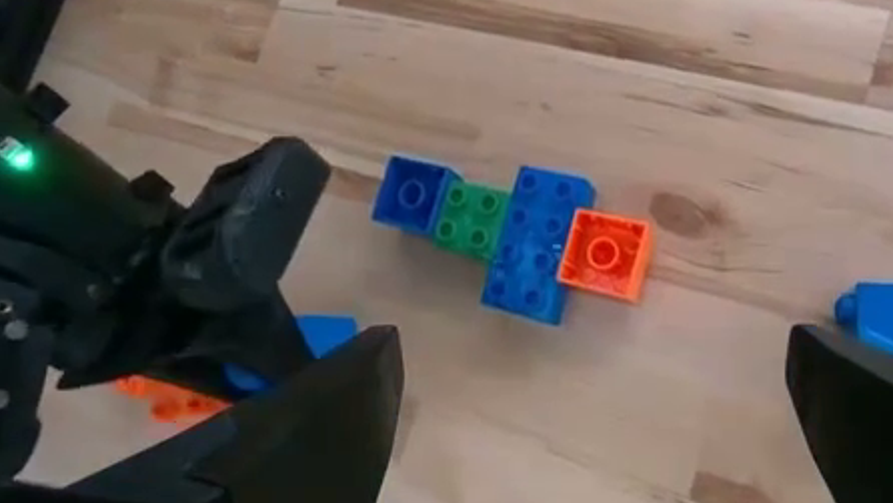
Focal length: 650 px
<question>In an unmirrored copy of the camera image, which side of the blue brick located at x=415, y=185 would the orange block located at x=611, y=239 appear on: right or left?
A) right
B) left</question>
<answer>A)</answer>
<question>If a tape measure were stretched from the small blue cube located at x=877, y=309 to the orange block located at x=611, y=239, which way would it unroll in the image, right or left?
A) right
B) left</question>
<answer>B)</answer>
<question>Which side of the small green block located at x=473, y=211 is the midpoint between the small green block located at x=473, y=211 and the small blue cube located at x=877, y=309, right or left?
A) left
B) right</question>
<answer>B)</answer>
